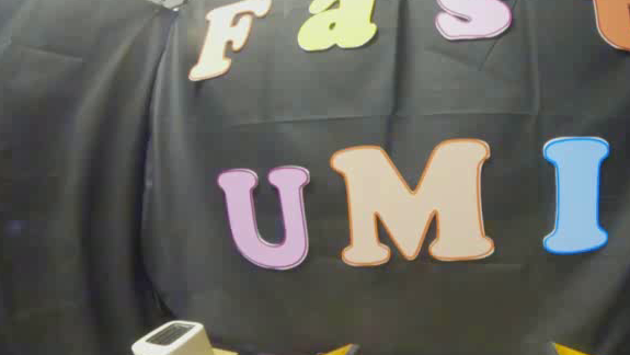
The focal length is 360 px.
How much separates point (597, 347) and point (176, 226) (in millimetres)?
1266

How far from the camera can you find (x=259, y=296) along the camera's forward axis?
95.7 cm

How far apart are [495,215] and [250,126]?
0.682 meters

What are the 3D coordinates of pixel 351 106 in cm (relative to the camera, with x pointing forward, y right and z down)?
(85.2, 7.9, -19.3)

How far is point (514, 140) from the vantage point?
693mm

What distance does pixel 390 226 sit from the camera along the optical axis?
31.44 inches

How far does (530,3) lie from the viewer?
0.684 metres

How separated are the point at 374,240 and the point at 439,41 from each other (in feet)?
1.867

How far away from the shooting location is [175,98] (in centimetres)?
111.2

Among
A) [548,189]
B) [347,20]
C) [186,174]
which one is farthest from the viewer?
[186,174]

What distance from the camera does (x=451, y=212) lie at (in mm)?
743

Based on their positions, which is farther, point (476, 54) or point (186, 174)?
point (186, 174)

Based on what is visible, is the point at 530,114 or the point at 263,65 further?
the point at 263,65

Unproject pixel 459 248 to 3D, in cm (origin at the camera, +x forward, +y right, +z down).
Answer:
(73.6, 31.6, 18.2)

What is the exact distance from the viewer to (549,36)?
66.4 centimetres

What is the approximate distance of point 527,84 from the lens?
2.246 ft

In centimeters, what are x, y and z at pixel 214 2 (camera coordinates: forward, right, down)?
(110.6, -43.1, -69.0)

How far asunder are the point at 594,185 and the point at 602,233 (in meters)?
0.134

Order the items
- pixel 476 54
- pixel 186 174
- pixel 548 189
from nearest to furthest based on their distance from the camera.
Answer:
pixel 548 189 → pixel 476 54 → pixel 186 174

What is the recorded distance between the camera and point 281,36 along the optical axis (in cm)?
96.2

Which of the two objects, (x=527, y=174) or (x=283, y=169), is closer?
(x=527, y=174)

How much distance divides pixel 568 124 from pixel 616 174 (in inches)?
7.08

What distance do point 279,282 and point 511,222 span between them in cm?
61.4
